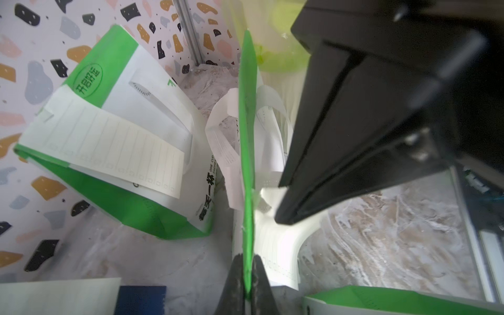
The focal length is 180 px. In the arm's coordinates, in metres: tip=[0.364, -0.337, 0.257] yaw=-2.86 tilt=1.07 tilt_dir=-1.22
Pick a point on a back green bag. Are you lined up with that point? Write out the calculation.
Back green bag: at (122, 201)
Where the gripper would land, going straight down: (249, 264)
Gap right in the image ≈ -0.162 m
Gap up in the image ≈ 0.072 m
Image right, in the arm's axes = (cos(yaw), sin(yaw)) = (cos(-2.86), sin(-2.86)) = (-0.961, -0.278)
Image up, in the arm's axes = (-sin(yaw), cos(yaw)) = (0.278, -0.961)
Move = gap right × image right + gap up × image up = -0.162 × (-0.961, -0.278) + 0.072 × (0.278, -0.961) = (0.176, -0.024) m
Target = tip + move = (0.364, -0.337) + (0.176, -0.024) = (0.540, -0.361) m
Distance to move = √(0.176² + (-0.024)²) = 0.178 m
Lined up (within 0.02 m)? 0.178 ≥ 0.02, so no
